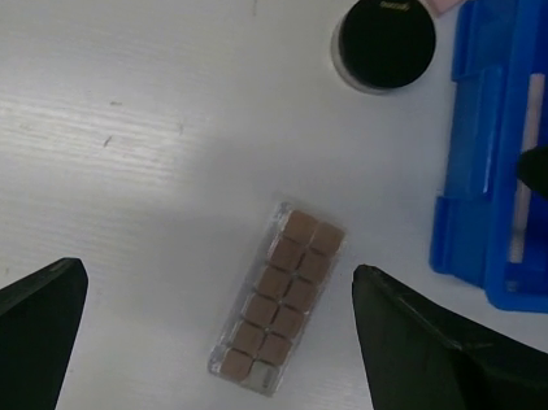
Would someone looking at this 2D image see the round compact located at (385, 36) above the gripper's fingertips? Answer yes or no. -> Yes
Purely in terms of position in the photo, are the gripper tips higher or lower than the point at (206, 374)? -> Higher
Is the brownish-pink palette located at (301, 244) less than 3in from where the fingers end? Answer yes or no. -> No
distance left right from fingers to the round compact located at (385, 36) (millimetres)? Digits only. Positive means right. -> 98
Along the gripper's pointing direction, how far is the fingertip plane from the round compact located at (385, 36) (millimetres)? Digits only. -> 209
